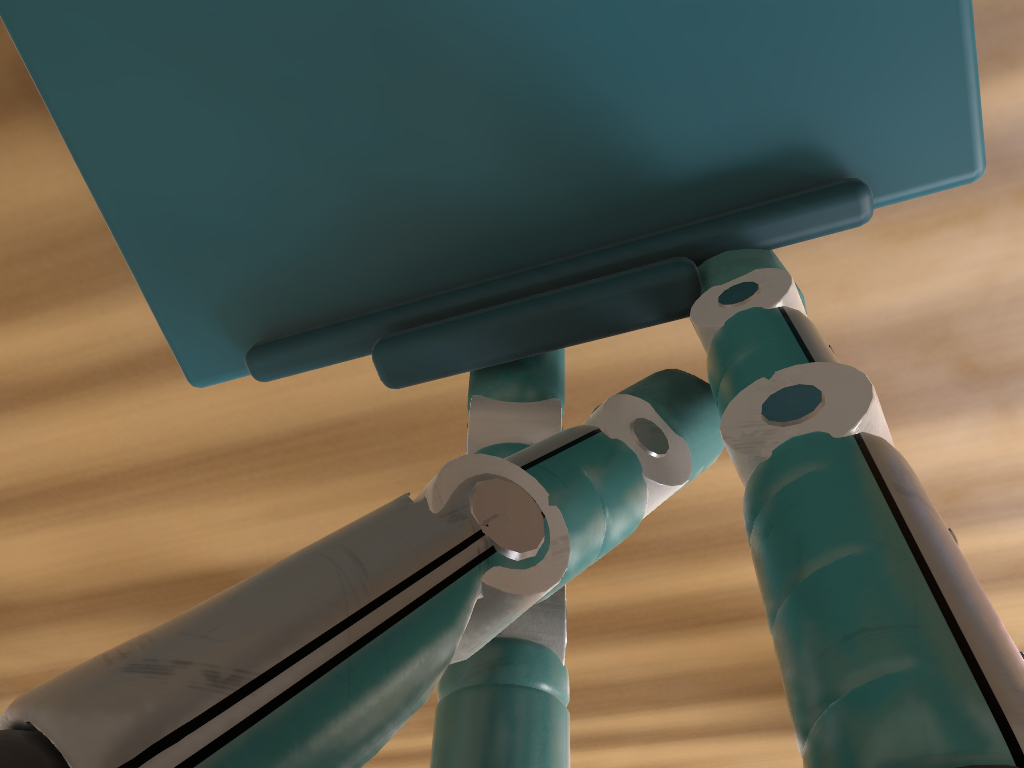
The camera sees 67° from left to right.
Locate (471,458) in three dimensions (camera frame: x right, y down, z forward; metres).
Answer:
(-0.005, 0.008, 0.087)

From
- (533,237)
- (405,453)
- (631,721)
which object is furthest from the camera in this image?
(631,721)

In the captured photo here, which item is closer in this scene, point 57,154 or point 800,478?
point 800,478

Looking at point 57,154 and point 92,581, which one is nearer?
point 57,154

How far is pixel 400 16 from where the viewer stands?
0.13 m

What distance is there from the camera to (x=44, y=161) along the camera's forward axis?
21.0cm

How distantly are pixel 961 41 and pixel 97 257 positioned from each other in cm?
22.0

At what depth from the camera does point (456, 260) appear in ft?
0.49

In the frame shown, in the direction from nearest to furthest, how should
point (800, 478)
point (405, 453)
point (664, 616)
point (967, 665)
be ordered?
point (967, 665) < point (800, 478) < point (405, 453) < point (664, 616)

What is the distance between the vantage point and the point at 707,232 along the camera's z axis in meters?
0.13

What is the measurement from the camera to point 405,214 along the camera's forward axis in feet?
0.48

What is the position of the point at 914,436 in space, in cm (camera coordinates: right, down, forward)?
(13.0, 1.7, 25.2)

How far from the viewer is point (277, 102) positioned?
0.14m

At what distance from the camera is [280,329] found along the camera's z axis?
0.523ft

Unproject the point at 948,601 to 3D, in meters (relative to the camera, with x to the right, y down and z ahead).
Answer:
(0.035, 0.017, 0.062)

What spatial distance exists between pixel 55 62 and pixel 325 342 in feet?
0.23

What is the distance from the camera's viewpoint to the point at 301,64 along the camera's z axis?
137 mm

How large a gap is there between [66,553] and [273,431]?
0.396 feet

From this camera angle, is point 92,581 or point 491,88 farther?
point 92,581

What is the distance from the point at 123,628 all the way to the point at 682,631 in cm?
24.3

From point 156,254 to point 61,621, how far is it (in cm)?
26.1

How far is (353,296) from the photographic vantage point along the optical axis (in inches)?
6.07

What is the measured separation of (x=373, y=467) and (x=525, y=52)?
0.571ft
